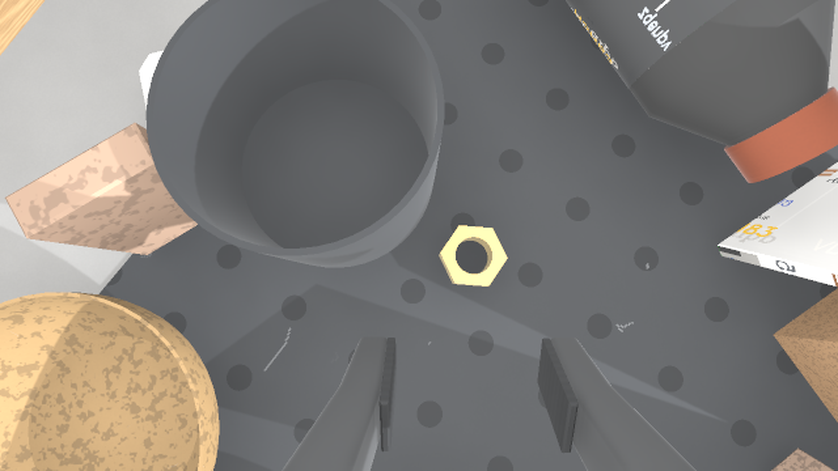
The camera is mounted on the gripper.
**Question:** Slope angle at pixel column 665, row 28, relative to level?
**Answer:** 59°

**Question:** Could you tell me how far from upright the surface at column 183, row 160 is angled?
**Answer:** 0°

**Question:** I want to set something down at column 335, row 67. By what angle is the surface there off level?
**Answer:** 89°

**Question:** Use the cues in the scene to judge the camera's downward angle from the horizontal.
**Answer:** 83°

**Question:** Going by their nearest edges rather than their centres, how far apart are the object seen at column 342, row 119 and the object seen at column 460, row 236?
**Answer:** 1.2 centimeters

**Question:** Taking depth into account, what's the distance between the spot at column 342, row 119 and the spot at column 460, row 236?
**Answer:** 6.0 centimeters

